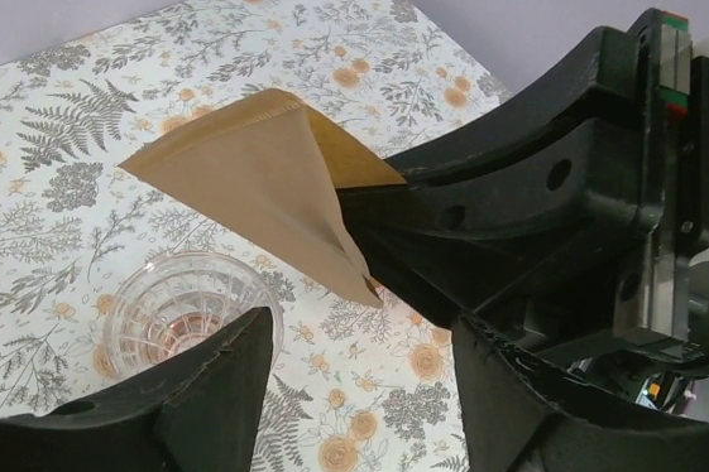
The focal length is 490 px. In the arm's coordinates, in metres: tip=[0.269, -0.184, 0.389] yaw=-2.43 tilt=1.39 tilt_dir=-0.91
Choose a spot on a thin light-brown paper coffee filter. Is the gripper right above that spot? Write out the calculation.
Thin light-brown paper coffee filter: pixel (260, 164)
Where the gripper would land: (243, 465)
Error right in the image ≈ -0.036 m (measured in the arm's xy plane; from this camera angle, the point appears right of the landing spot)
Error up in the image ≈ 0.036 m
Image right, in the arm's axes = (cos(yaw), sin(yaw)) = (cos(-2.43), sin(-2.43)) = (-0.757, -0.653)
Image up, in the arm's axes = (-sin(yaw), cos(yaw)) = (0.653, -0.757)
Move = error right × image right + error up × image up = -0.036 × (-0.757, -0.653) + 0.036 × (0.653, -0.757) = (0.051, -0.004) m
Target = tip + move = (0.269, -0.184) + (0.051, -0.004) = (0.320, -0.188) m
Length of the move = √(0.051² + (-0.004)²) = 0.051 m
Lined up (within 0.02 m)? 0.051 ≥ 0.02, so no
